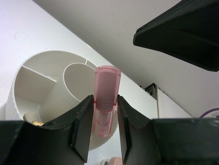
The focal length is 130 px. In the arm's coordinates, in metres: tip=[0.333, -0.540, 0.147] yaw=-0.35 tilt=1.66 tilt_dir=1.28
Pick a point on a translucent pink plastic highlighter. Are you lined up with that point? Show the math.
Translucent pink plastic highlighter: at (106, 86)
Where the gripper would land if lowered vertically: (104, 99)
Error right in the image ≈ -0.008 m
Error up in the image ≈ 0.002 m
Image right, in the arm's axes = (cos(yaw), sin(yaw)) = (cos(-0.35), sin(-0.35)) = (0.939, -0.343)
Image up, in the arm's axes = (-sin(yaw), cos(yaw)) = (0.343, 0.939)
Move = error right × image right + error up × image up = -0.008 × (0.939, -0.343) + 0.002 × (0.343, 0.939) = (-0.007, 0.005) m
New position = tip + move = (0.333, -0.540) + (-0.007, 0.005) = (0.326, -0.535) m
Distance to move = √((-0.007)² + 0.005²) = 0.009 m
Lined up (within 0.02 m)? 0.009 < 0.02, so yes
